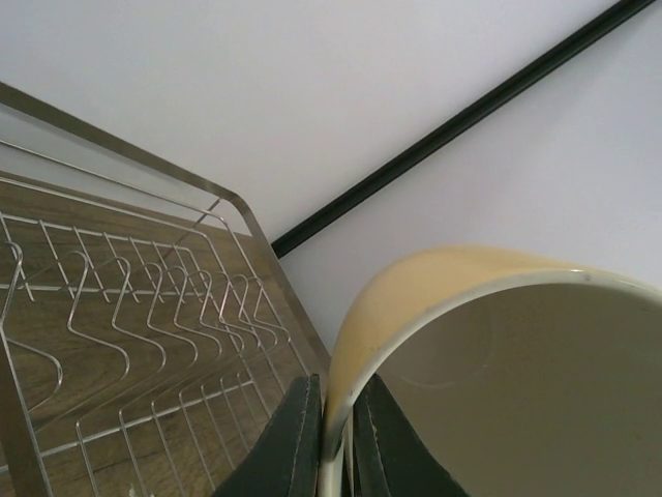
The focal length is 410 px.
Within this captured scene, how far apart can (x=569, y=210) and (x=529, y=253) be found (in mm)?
102

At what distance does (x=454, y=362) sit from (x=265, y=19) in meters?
0.324

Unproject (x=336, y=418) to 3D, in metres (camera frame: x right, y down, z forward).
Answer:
(0.000, 0.031, 0.075)

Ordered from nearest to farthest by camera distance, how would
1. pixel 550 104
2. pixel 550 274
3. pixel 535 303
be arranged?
pixel 550 274 → pixel 535 303 → pixel 550 104

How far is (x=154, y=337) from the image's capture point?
1.250ft

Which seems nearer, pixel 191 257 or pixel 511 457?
pixel 511 457

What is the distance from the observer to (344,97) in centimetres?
51.1

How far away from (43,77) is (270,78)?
195 millimetres

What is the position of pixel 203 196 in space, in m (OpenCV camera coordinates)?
(-0.174, -0.073, 0.533)

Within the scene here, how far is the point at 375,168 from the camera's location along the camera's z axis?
77.9 cm

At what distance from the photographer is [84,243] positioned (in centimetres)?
36.8

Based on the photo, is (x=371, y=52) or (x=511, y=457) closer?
(x=511, y=457)

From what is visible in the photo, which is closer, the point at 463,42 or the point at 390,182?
the point at 463,42

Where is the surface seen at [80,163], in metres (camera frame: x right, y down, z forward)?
(-0.234, -0.082, 0.368)

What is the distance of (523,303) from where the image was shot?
5.08 inches

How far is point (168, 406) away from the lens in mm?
347

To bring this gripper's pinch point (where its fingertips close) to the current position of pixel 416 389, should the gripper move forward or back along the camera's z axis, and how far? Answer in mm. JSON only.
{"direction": "forward", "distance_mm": 55}

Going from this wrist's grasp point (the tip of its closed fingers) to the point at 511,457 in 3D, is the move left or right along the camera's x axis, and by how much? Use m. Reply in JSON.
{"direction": "right", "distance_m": 0.055}

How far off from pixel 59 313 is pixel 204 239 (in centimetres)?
28.4

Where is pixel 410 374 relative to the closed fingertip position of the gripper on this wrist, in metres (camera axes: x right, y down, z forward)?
(0.027, 0.011, 0.056)

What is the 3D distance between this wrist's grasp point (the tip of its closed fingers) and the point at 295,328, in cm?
59.6

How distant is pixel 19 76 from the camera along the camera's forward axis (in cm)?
27.9

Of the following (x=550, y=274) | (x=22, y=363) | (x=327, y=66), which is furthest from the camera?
(x=327, y=66)

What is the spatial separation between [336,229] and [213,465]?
0.550 m

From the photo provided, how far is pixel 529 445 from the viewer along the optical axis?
12.6cm

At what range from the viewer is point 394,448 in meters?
0.061

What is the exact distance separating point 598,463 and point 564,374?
0.95 inches
